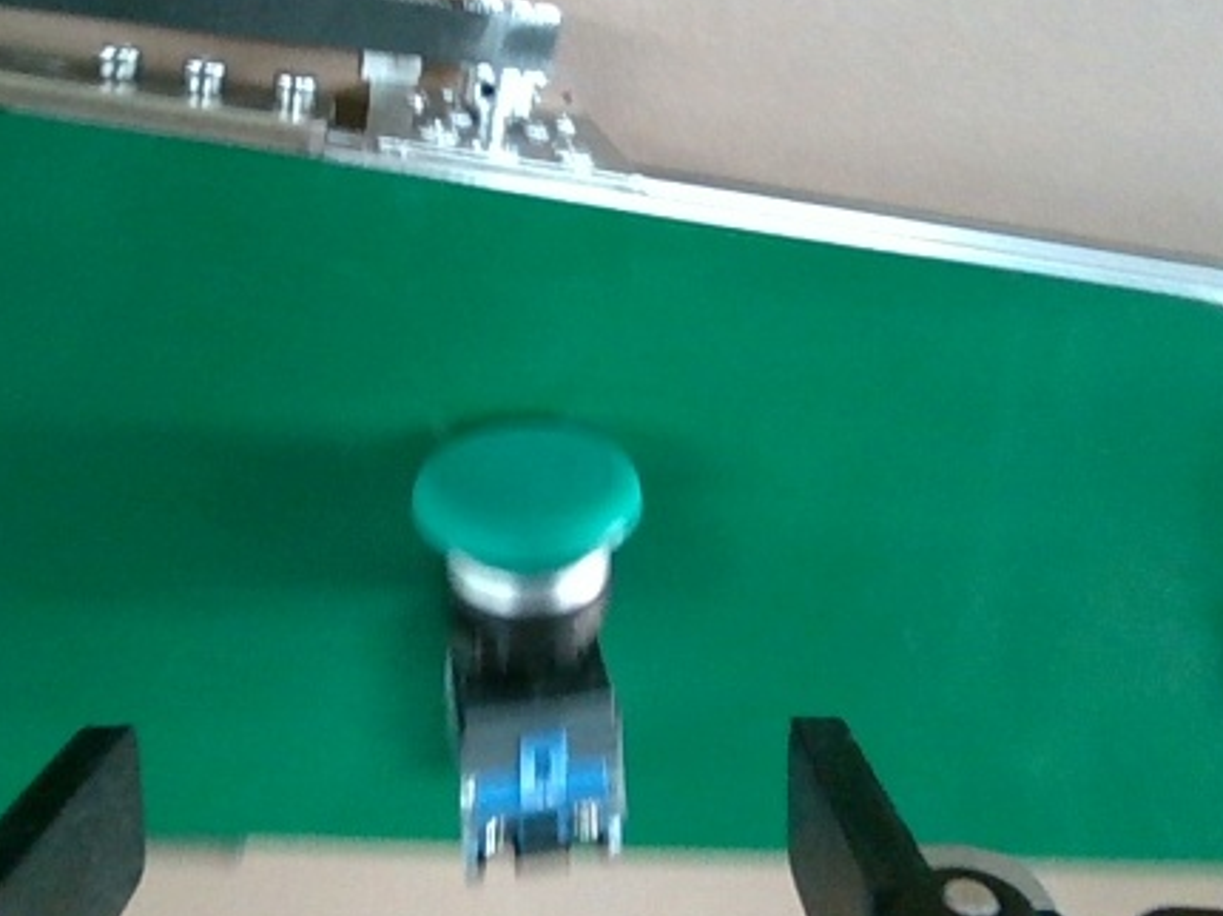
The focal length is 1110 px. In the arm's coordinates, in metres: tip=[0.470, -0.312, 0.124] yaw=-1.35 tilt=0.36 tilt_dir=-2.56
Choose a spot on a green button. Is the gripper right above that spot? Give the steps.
Green button: pixel (521, 496)
Going straight down, the gripper lands at: (454, 578)
Offset right in the image ~ 0.013 m
Offset up in the image ~ 0.017 m
Image right, in the arm's axes = (cos(yaw), sin(yaw)) = (cos(-1.35), sin(-1.35)) = (0.219, -0.976)
Image up, in the arm's axes = (-sin(yaw), cos(yaw)) = (0.976, 0.219)
Move = offset right * image right + offset up * image up = 0.013 * (0.219, -0.976) + 0.017 * (0.976, 0.219) = (0.019, -0.009) m
New position = tip + move = (0.470, -0.312) + (0.019, -0.009) = (0.489, -0.321) m
Length of the move = sqrt(0.019**2 + (-0.009)**2) = 0.021 m
Lined up (within 0.02 m)? 0.021 >= 0.02, so no
